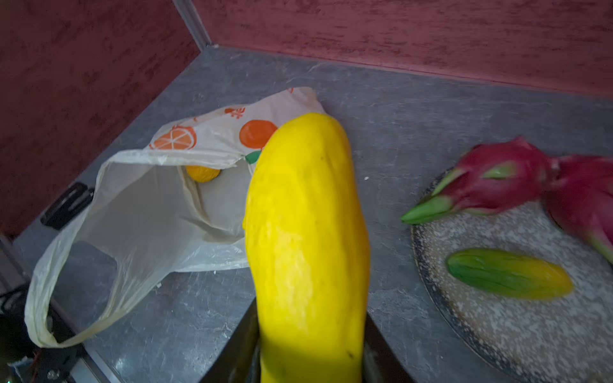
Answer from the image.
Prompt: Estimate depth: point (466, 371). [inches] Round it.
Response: roughly 10 inches

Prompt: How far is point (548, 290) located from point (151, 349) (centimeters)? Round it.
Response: roughly 51 centimeters

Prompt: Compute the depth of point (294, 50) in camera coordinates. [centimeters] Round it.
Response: roughly 63 centimeters

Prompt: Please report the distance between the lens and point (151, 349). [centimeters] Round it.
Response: roughly 32 centimeters

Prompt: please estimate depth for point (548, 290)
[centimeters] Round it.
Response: roughly 23 centimeters

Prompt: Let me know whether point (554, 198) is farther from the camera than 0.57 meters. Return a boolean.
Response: false

